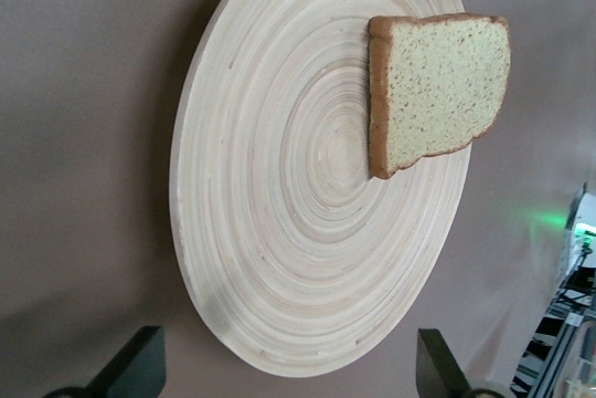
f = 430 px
Q1. Report the distance the plate at (295, 182) lies ahead of the fingertips along the gripper's heading. I need it in centimetres.
A1. about 11.0 cm

Q2. How far up or down in the gripper frame must the TCP shift to be aligned with the plate at (295, 182)? I need it in centimetres.
A2. up by 4.8 cm

